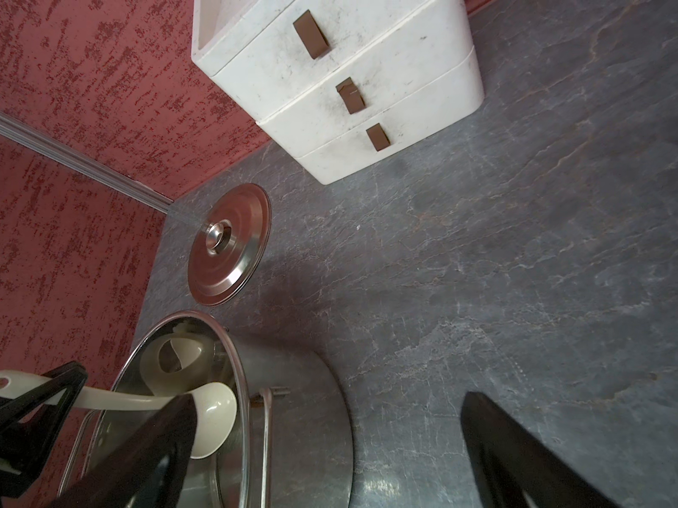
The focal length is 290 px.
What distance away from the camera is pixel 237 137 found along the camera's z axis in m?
0.683

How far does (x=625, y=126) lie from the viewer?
0.953 ft

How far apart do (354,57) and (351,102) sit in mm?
45

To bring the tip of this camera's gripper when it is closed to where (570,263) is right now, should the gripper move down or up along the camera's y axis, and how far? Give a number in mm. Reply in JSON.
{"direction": "up", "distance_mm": 40}

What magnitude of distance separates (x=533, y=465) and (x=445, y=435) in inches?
10.14

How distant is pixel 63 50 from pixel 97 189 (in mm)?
354

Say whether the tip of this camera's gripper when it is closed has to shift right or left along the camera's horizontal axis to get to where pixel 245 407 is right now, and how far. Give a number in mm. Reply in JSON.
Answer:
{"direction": "left", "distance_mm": 67}

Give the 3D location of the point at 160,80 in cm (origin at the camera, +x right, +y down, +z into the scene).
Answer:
(-35.8, -32.4, 54.6)

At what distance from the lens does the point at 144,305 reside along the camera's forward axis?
72.7 centimetres

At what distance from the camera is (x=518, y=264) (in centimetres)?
30.1

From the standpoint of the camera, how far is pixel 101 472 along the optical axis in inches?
2.43

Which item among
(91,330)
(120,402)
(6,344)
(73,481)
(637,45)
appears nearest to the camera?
(120,402)

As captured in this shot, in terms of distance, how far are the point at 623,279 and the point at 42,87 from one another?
0.959 metres

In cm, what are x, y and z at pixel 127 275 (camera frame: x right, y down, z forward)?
(-59.0, 5.6, 76.3)

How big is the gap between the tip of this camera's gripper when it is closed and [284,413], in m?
0.184

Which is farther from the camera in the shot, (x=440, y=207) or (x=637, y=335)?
(x=440, y=207)

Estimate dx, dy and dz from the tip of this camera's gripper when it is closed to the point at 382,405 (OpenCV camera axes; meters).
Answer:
(0.053, 0.110, 0.231)

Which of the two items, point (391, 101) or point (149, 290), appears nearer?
point (391, 101)

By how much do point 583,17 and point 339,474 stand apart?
556mm

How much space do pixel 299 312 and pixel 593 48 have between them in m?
0.468

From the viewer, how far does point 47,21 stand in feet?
1.458

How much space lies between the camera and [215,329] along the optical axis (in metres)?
0.261

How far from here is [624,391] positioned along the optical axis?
0.771 ft

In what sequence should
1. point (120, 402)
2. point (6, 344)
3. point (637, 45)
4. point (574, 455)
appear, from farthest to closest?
point (6, 344) > point (637, 45) > point (120, 402) > point (574, 455)

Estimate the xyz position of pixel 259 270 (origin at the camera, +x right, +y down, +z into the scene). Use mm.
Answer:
(-147, 27, 519)

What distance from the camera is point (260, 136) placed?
682 mm
